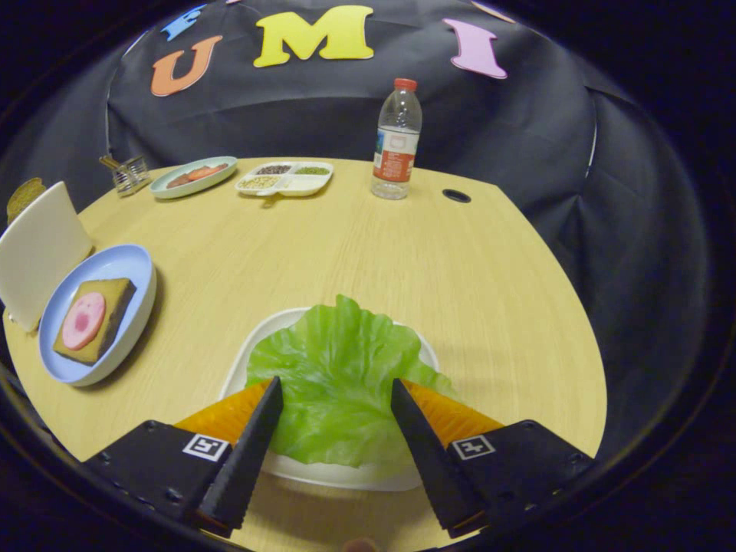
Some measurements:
Tell me the distance from the camera to the blue plate located at (135, 264). -> 18.4 centimeters
The leafy greens located at (338, 376) — depth? -> 14.2 centimeters
Depth ordering question: the spot at pixel (205, 333) in front of the spot at pixel (200, 199) relative to the camera? True or false? -> true
Is the spot at pixel (311, 174) farther from the camera than the spot at pixel (323, 411), or is it the other way around? -> the spot at pixel (311, 174)
